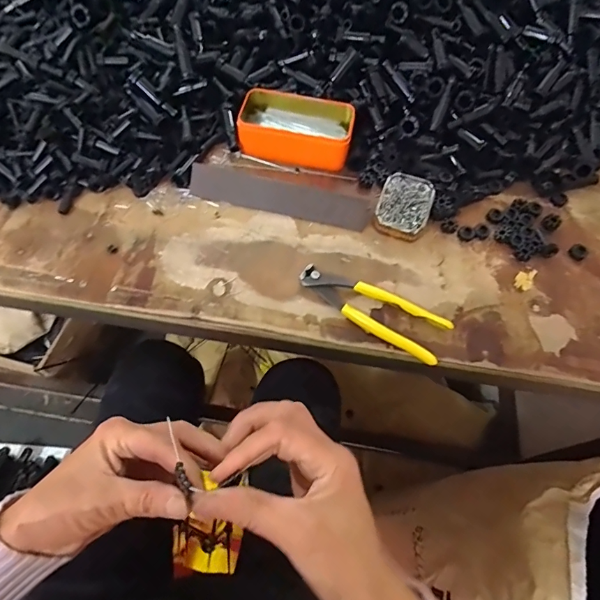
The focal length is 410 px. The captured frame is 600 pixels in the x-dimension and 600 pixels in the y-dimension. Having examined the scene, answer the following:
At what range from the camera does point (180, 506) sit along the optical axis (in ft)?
0.834

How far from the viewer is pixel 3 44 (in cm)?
51.3

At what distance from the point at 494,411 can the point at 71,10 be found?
3.559 ft

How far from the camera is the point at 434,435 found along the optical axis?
102.0 cm

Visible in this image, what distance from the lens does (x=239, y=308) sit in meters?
0.445

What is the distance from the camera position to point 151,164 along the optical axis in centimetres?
51.3

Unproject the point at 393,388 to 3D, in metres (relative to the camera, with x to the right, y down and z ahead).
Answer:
(0.245, 0.234, 1.084)

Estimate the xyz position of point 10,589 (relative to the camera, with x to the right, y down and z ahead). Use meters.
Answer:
(-0.197, 0.198, 0.281)

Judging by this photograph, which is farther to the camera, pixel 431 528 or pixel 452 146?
pixel 431 528

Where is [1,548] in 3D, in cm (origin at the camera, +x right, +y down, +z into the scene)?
(-18.9, 15.7, 26.1)

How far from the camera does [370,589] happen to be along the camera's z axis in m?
0.231

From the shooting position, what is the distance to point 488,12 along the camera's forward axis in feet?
1.793

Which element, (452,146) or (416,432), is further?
(416,432)

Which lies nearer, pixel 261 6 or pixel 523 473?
pixel 261 6

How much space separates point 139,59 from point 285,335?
41.6 cm

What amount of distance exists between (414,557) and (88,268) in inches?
25.92

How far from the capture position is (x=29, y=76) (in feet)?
1.630

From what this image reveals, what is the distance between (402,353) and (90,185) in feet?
1.355

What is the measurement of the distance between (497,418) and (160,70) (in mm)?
963

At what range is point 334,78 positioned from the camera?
54.8 cm

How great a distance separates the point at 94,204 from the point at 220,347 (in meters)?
0.710

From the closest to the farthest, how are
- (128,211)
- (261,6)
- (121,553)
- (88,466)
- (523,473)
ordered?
(88,466) < (121,553) < (128,211) < (261,6) < (523,473)

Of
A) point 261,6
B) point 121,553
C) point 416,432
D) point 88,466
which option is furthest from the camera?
point 416,432
